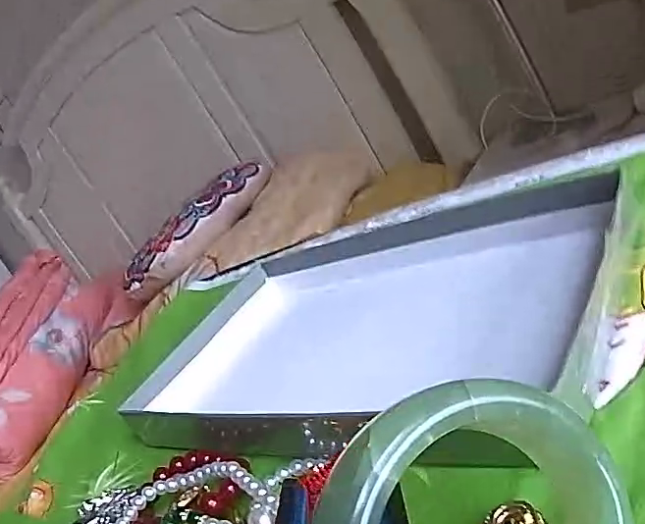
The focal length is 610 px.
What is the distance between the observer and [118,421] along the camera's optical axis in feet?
1.471

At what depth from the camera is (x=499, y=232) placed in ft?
1.135

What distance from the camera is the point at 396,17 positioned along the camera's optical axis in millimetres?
1027

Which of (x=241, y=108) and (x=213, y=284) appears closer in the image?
(x=213, y=284)

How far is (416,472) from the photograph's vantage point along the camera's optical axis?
225mm

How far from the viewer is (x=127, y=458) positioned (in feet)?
1.246

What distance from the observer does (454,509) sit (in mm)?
197

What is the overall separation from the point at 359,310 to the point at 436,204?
138mm

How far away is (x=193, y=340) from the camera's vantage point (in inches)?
16.68

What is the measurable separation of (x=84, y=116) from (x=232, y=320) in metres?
1.308

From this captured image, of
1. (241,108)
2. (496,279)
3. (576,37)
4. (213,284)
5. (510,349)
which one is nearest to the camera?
(510,349)

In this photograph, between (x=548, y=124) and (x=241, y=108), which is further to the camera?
(x=241, y=108)

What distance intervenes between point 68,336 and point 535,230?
1.160 meters

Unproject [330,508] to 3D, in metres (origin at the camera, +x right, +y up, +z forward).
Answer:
(0.001, -0.047, 0.110)

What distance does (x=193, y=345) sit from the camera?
0.422m

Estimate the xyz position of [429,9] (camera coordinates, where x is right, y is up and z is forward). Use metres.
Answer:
(0.191, 0.471, 1.037)

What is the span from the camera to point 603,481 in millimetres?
120

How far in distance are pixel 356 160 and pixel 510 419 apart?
44.17 inches

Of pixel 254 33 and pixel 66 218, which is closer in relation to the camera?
pixel 254 33

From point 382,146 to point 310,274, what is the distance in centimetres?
79.7

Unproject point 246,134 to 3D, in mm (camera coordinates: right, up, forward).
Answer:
(-168, 288, 1335)

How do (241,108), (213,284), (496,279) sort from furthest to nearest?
(241,108) > (213,284) > (496,279)

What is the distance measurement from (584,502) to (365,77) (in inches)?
43.01
